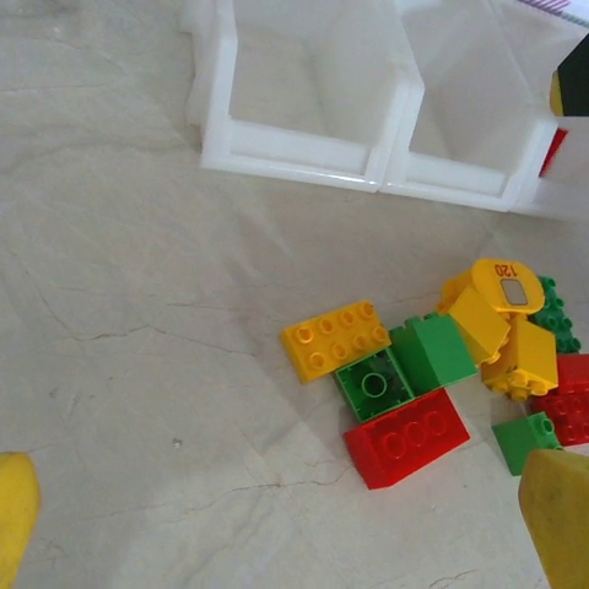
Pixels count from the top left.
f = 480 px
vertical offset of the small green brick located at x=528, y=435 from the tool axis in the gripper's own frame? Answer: 12.6 cm down
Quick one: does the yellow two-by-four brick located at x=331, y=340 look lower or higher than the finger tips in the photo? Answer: higher
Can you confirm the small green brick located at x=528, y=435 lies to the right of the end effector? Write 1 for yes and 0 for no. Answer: 1
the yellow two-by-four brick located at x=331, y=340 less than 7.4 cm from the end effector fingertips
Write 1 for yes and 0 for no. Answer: 0
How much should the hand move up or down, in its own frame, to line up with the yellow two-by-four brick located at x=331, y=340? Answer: 7.0 cm down
